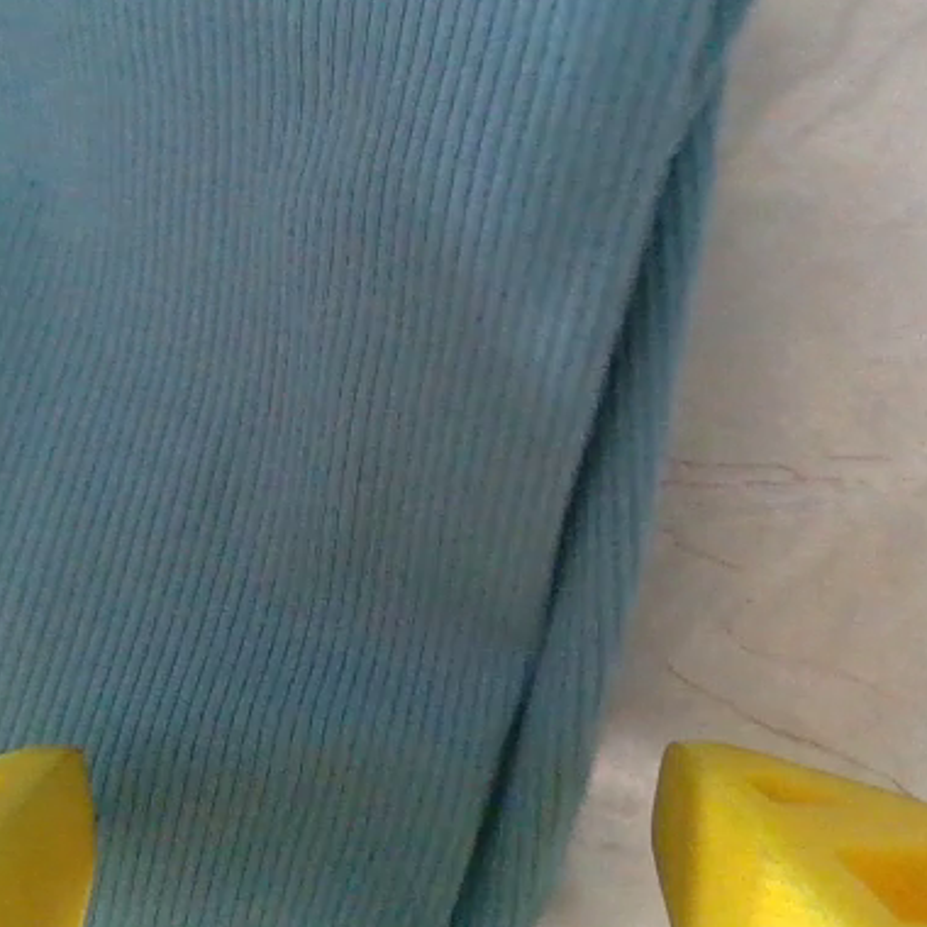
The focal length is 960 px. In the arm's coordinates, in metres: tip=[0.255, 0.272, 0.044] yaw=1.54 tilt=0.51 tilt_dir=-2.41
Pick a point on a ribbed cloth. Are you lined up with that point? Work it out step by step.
Ribbed cloth: pixel (140, 259)
Where the gripper would land: (393, 767)
Gap right in the image ≈ -0.029 m
Gap up in the image ≈ 0.053 m
Image right, in the arm's axes = (cos(yaw), sin(yaw)) = (cos(1.54), sin(1.54)) = (0.031, 1.000)
Image up, in the arm's axes = (-sin(yaw), cos(yaw)) = (-1.000, 0.031)
Move = gap right × image right + gap up × image up = -0.029 × (0.031, 1.000) + 0.053 × (-1.000, 0.031) = (-0.054, -0.027) m
New position = tip + move = (0.255, 0.272) + (-0.054, -0.027) = (0.201, 0.245) m
Length of the move = √((-0.054)² + (-0.027)²) = 0.060 m
Lined up (within 0.02 m)? 0.060 ≥ 0.02, so no
